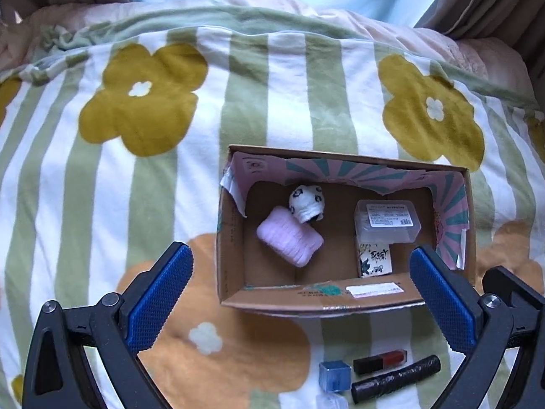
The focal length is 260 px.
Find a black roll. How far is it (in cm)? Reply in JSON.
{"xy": [394, 377], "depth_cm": 26.3}
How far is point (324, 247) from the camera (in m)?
0.333
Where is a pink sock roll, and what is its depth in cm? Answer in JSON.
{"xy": [289, 240], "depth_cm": 30.0}
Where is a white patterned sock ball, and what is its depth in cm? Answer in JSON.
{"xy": [306, 201], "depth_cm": 29.6}
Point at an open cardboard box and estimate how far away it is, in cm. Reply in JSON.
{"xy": [235, 251], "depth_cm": 28.2}
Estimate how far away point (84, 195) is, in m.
0.274
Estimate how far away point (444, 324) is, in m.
0.072
